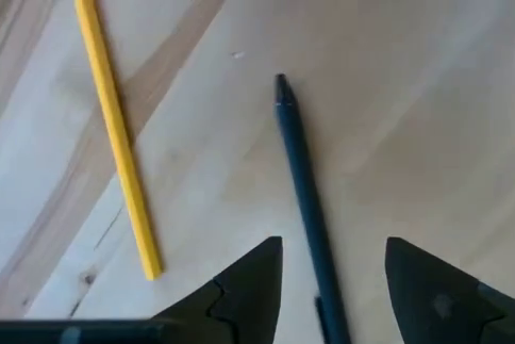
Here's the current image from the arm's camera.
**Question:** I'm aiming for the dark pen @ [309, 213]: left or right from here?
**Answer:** Left

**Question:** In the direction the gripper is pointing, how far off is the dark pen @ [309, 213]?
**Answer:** 0.045 meters

